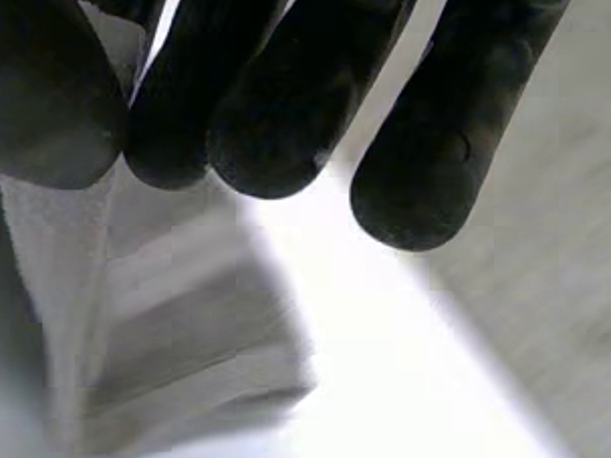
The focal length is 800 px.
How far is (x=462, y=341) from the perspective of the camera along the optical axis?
0.595 m

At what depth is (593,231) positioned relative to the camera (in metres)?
0.573

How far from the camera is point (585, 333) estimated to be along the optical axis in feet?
1.888

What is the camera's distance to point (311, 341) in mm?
454

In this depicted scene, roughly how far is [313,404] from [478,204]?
0.830ft

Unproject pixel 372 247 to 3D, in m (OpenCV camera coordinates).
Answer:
(0.047, 0.014, 0.600)

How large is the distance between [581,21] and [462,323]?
22.4cm

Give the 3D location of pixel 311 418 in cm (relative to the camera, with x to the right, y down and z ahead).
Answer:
(0.2, 9.7, 40.9)

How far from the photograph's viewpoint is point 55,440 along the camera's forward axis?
281 mm

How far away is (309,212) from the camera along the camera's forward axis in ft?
1.873

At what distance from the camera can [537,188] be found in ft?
1.939

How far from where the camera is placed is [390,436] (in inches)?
17.85

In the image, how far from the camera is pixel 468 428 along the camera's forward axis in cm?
51.8

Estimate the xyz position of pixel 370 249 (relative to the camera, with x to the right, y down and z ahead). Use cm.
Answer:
(4.5, 1.5, 59.8)
